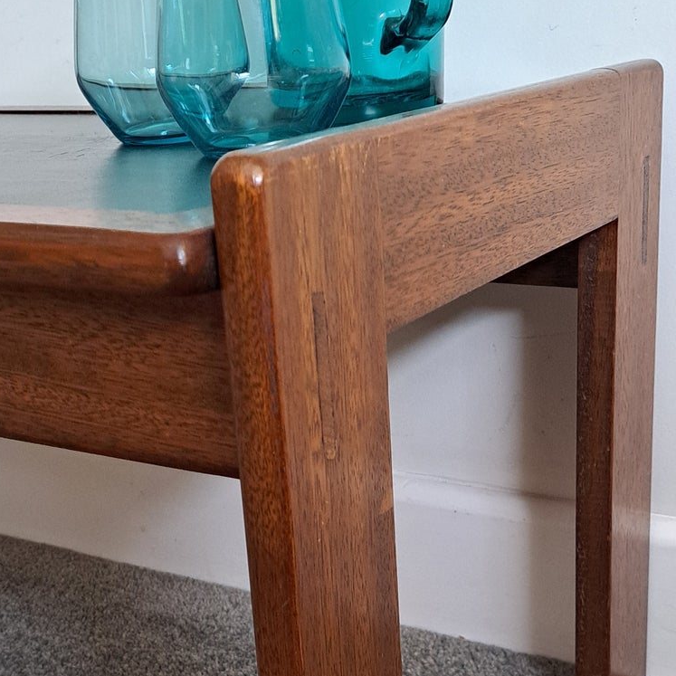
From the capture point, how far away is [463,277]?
63 centimetres

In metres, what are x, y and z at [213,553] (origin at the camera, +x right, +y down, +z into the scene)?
(-0.13, 0.22, 1.23)

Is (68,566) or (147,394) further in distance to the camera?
(68,566)

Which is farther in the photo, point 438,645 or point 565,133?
point 438,645

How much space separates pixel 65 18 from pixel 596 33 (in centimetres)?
52

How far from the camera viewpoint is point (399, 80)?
31.2 inches

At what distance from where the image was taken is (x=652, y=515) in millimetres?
993

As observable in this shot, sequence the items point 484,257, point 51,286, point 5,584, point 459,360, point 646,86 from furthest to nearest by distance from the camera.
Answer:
point 5,584
point 459,360
point 646,86
point 484,257
point 51,286

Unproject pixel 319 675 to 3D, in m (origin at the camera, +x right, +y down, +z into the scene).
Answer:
(-0.01, 0.15, 0.54)

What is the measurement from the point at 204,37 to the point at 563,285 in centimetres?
35

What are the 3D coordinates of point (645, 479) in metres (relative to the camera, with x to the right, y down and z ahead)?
(0.24, 0.11, 0.94)

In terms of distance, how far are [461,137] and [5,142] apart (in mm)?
390

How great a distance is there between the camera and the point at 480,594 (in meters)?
1.07

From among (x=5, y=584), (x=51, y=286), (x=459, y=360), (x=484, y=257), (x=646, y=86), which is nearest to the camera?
(x=51, y=286)

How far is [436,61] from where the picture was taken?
83 centimetres

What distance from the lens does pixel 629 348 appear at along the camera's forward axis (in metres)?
0.88

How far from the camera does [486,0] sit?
3.19ft

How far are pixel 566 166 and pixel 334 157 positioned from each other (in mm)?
263

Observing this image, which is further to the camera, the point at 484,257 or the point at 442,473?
the point at 442,473

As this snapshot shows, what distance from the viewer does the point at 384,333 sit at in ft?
1.88

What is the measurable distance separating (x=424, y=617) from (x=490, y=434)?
19 centimetres

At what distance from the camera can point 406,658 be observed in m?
1.05

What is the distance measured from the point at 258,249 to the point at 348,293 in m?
0.07
